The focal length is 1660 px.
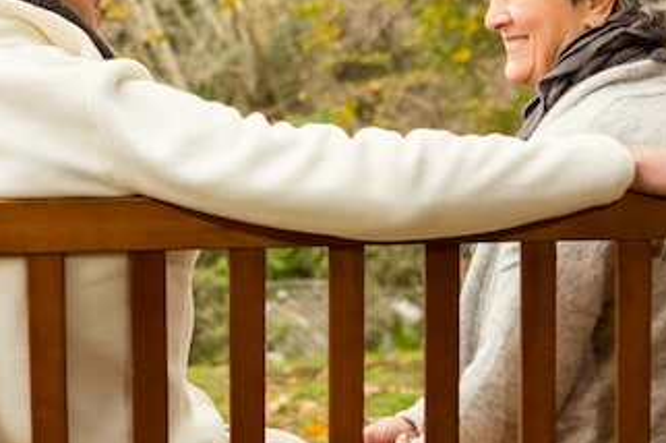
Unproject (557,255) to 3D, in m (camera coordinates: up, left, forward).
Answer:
(-0.05, -0.35, 2.61)

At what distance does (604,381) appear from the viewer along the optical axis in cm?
274

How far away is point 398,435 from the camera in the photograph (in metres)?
3.18

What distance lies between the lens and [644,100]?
9.25 ft

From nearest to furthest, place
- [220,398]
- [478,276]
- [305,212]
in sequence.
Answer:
[305,212] < [478,276] < [220,398]

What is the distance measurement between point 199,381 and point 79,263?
25.4 ft

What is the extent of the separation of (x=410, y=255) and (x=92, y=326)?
11.6 metres

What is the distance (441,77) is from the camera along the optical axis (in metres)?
16.2

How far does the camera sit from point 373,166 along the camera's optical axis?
7.61ft

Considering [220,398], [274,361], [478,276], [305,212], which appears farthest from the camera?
[274,361]

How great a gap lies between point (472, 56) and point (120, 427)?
35.0 ft

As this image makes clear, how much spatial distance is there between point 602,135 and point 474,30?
8538mm

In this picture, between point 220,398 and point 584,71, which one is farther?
point 220,398

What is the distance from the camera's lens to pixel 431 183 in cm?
232

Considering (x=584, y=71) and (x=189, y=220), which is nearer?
(x=189, y=220)

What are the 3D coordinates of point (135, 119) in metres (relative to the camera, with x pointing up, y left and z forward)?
(0.14, 0.28, 2.31)

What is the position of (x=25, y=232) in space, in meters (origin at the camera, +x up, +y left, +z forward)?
(-0.02, 0.43, 2.32)

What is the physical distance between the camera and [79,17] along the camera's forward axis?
104 inches

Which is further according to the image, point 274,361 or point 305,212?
point 274,361

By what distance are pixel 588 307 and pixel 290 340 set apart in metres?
10.1

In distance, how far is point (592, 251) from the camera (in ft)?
8.66

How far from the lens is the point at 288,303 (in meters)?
13.3

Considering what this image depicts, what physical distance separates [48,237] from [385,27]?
1274 centimetres
